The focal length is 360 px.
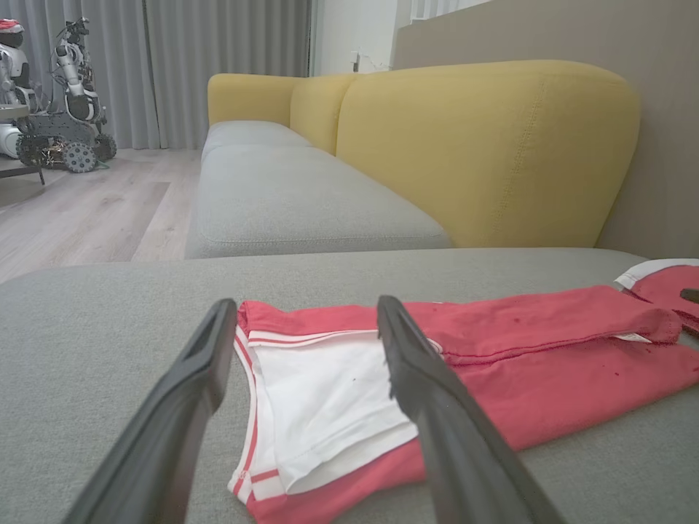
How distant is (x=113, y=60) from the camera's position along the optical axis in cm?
287.9

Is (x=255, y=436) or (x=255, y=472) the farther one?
(x=255, y=436)

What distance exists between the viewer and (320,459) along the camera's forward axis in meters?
0.207

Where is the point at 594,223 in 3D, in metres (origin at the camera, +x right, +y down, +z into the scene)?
(0.532, -0.084, 0.838)

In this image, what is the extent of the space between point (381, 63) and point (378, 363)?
202.9cm

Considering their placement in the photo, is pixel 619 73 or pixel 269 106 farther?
pixel 269 106

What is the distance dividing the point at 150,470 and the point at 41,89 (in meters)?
3.991

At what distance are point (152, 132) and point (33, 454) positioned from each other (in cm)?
370.2

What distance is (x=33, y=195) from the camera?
1745mm

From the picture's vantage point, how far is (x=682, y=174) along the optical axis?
0.734 metres

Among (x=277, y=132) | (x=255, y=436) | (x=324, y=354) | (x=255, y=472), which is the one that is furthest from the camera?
(x=277, y=132)

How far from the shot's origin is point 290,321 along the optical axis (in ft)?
1.013

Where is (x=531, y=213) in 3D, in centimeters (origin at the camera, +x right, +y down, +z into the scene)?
(36.6, -9.7, 77.0)

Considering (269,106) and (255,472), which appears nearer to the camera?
(255,472)

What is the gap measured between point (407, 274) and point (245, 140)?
1442 millimetres

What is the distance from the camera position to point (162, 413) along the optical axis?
2.41 inches

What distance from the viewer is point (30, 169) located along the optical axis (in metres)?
1.872

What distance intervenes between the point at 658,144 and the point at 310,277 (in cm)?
78.6

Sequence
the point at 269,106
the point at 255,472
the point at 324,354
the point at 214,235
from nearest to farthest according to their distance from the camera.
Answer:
the point at 255,472, the point at 324,354, the point at 214,235, the point at 269,106

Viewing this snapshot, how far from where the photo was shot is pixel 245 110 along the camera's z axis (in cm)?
265.0

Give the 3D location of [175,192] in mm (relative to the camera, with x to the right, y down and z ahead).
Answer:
(-1043, -421, 2038)

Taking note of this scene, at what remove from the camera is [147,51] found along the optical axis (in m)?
2.951

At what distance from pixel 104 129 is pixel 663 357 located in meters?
3.940
